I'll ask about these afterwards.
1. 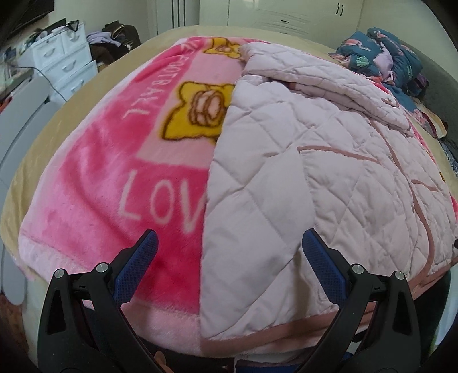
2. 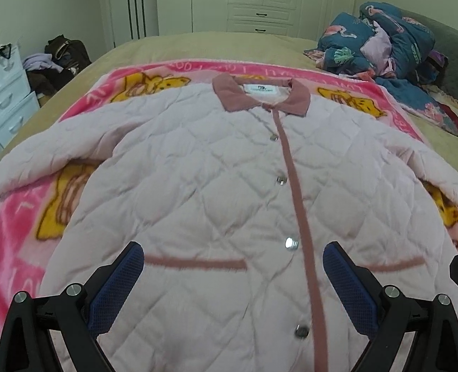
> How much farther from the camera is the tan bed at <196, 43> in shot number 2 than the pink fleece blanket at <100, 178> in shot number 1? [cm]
89.8 centimetres
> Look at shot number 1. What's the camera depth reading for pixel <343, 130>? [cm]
22.3 centimetres
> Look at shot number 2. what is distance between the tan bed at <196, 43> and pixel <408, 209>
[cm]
126.1 centimetres
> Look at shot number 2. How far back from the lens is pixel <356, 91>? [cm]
64.7 centimetres
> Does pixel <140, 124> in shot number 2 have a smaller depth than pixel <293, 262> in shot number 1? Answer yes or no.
No
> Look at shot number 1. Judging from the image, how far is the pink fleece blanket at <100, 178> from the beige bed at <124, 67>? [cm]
49.0 centimetres
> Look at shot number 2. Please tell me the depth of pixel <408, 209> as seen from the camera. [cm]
25.1 centimetres
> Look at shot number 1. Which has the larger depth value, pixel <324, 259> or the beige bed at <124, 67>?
The beige bed at <124, 67>
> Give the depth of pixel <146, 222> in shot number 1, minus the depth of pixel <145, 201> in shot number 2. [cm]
-12.4 centimetres
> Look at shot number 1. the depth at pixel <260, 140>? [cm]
18.0 centimetres
